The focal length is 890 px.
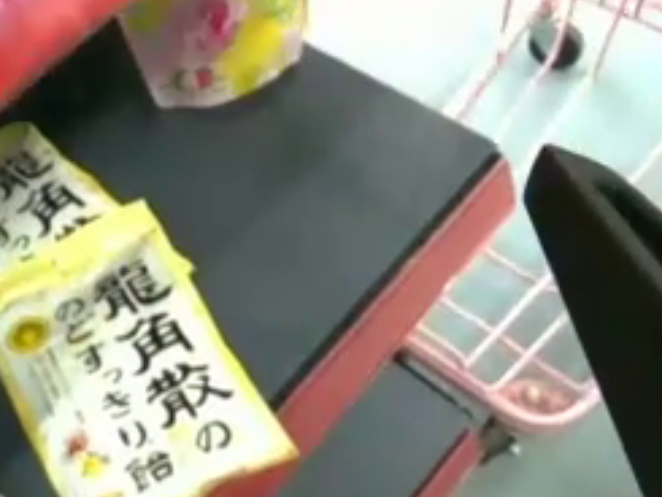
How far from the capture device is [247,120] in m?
0.65

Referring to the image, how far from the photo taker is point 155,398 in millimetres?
500

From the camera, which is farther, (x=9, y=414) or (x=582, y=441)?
(x=582, y=441)

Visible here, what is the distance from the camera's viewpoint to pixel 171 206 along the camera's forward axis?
600mm

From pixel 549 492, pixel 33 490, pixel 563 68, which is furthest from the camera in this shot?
pixel 563 68

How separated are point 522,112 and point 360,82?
691 mm

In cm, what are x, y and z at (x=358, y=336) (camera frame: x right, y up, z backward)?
(1.3, -5.4, -56.2)

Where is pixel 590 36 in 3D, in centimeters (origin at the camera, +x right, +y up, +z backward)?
(35.9, 30.5, -137.6)

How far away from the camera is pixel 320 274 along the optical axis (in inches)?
22.78

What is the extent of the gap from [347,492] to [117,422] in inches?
18.34

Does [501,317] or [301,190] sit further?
[501,317]

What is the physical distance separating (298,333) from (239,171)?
0.429 feet

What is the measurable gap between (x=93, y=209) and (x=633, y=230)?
490 mm

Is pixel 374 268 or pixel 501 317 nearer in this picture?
pixel 374 268

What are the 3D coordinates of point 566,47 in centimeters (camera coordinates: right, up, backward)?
(31.6, 28.2, -133.0)

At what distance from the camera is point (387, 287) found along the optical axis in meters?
0.57

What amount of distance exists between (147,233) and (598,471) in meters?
0.70

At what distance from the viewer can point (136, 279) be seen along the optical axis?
21.32 inches

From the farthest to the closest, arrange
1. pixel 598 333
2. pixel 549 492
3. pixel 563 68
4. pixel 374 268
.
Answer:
pixel 563 68, pixel 549 492, pixel 374 268, pixel 598 333

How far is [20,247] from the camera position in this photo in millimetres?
552

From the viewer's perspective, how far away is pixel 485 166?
24.78 inches

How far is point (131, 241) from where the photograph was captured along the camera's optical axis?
21.96 inches

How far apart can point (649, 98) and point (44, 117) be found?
97.0 cm
